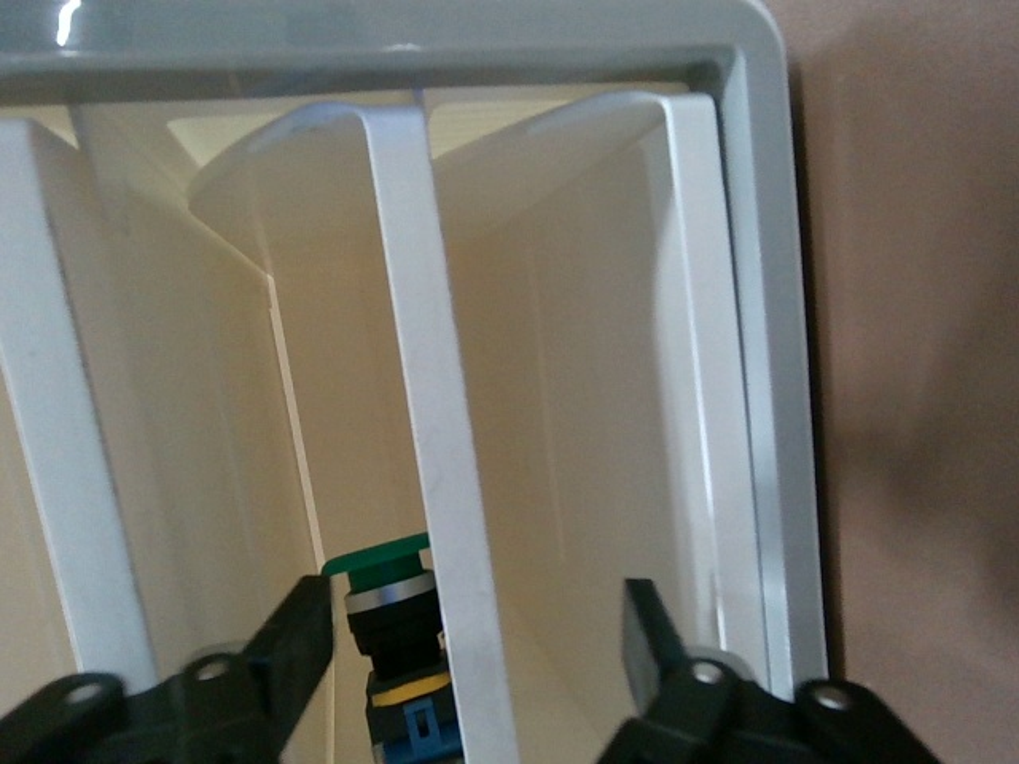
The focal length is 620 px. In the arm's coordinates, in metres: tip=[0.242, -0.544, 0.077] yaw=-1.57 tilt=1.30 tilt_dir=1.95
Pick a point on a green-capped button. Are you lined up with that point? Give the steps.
Green-capped button: at (378, 594)
Where the gripper would land if lowered vertically: (671, 573)
Error right in the image ≈ -0.026 m
Error up in the image ≈ -0.007 m
Image right, in the arm's axes = (cos(yaw), sin(yaw)) = (cos(-1.57), sin(-1.57)) = (0.001, -1.000)
Image up, in the arm's axes = (-sin(yaw), cos(yaw)) = (1.000, 0.001)
Move = error right × image right + error up × image up = -0.026 × (0.001, -1.000) + (-0.007) × (1.000, 0.001) = (-0.007, 0.026) m
Target = tip + move = (0.242, -0.544) + (-0.007, 0.026) = (0.235, -0.518) m
Distance to move = √((-0.007)² + 0.026²) = 0.027 m
Lined up (within 0.02 m)? 0.027 ≥ 0.02, so no
